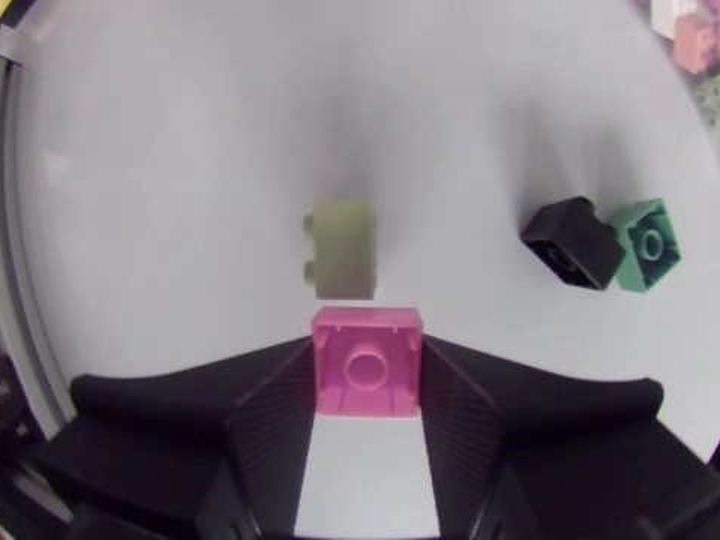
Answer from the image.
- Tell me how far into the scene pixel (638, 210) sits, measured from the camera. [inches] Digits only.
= 4.4
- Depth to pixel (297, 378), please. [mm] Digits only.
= 81
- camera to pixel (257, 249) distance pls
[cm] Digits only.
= 14.3
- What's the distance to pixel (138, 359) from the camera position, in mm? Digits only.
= 152
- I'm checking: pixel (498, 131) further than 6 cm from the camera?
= yes
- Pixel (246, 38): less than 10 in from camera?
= yes
